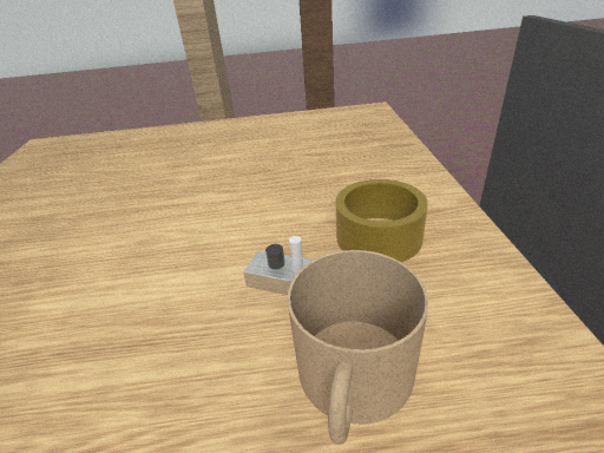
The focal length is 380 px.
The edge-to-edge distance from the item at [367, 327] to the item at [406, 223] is 7.8cm.
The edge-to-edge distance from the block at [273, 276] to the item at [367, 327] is 3.7cm.
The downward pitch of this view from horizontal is 35°.
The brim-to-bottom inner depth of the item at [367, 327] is 7.7cm.
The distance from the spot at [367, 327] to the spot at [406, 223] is 10.7cm.
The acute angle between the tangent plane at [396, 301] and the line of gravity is 1°.
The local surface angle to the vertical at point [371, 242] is 0°.
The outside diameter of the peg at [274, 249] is 1.7cm.
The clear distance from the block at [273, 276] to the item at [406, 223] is 4.2cm.
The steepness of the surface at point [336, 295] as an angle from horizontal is 89°.
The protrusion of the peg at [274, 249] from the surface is 1.8cm.
